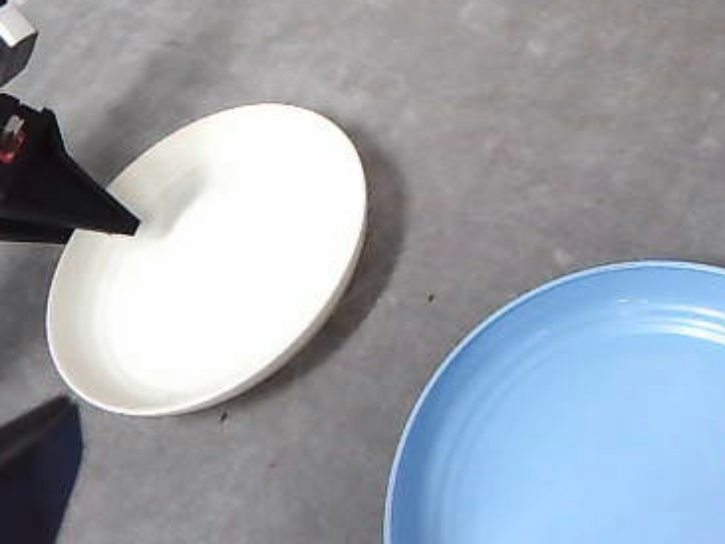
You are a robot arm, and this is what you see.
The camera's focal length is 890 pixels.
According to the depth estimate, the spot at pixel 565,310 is thirty-nine centimetres from the camera.
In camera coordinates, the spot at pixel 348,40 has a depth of fifty-eight centimetres.
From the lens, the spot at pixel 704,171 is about forty-one centimetres away.
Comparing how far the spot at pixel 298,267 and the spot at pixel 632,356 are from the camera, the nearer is the spot at pixel 632,356.
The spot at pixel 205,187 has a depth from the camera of fifty-six centimetres.
